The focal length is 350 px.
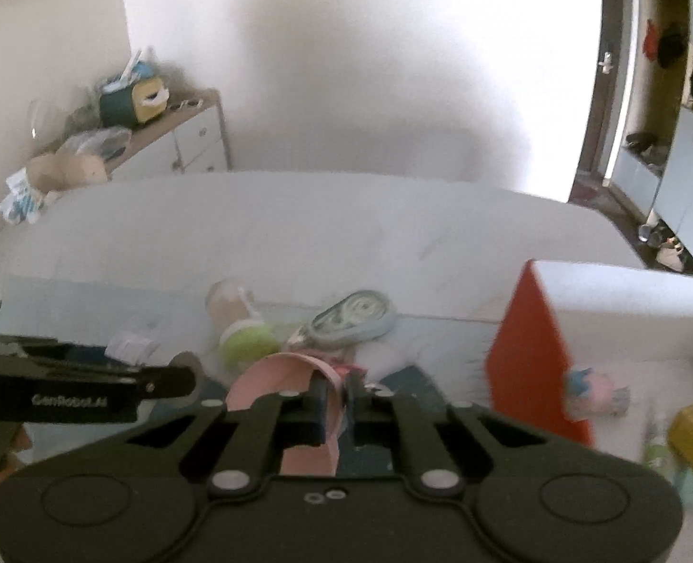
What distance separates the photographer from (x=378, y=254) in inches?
13.65

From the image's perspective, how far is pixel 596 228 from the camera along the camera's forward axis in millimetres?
399

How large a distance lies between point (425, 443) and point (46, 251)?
0.542 meters

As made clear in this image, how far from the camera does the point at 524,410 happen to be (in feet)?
0.558

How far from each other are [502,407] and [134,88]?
3.299 ft

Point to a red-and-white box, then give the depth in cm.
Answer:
(535, 346), 17.0 cm

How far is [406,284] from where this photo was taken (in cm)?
31.5

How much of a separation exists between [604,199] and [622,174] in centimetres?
35.1

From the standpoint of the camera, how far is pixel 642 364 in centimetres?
22.0

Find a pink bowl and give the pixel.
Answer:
(278, 380)

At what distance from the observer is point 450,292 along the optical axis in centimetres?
30.7

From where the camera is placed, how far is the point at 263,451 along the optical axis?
66 mm

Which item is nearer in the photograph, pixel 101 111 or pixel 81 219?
pixel 81 219

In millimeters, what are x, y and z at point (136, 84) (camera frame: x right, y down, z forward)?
(-551, -530, 712)

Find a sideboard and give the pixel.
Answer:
(178,132)

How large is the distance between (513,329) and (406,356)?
0.269 feet

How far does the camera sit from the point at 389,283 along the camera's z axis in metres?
0.314

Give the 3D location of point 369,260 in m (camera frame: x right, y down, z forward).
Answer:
(0.022, -0.020, 0.339)

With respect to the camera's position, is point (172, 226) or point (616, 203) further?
point (616, 203)
